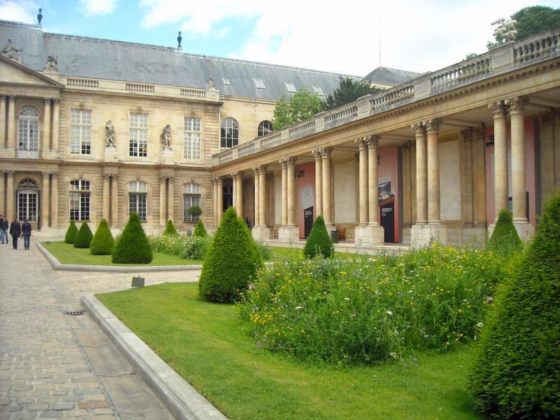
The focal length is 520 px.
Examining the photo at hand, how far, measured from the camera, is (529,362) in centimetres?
373

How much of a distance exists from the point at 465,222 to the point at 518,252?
1841cm

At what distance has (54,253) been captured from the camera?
77.3 feet

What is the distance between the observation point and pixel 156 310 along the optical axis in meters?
9.36

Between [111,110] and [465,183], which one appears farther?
[111,110]

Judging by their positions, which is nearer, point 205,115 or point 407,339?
point 407,339

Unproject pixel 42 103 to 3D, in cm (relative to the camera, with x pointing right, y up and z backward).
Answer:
(-1938, 873, -4228)

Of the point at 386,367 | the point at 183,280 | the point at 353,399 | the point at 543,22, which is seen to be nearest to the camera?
the point at 353,399

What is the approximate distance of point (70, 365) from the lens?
648 centimetres

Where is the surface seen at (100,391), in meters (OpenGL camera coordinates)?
(-1.91, -1.94, -5.53)

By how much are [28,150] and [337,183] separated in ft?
83.6

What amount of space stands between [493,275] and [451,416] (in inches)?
174

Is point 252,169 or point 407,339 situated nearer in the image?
point 407,339

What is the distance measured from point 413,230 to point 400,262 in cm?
1401

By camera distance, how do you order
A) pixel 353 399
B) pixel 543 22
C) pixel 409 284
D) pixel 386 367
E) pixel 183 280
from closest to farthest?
pixel 353 399 < pixel 386 367 < pixel 409 284 < pixel 183 280 < pixel 543 22

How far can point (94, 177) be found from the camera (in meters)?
44.6

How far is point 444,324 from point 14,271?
1528cm

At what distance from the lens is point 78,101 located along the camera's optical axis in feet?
143

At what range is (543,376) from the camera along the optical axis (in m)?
3.66

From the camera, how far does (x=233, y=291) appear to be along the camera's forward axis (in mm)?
10305

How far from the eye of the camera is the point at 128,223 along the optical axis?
19.4 metres

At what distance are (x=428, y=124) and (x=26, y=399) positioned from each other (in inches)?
806

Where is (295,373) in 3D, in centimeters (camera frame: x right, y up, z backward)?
(17, -177, -560)
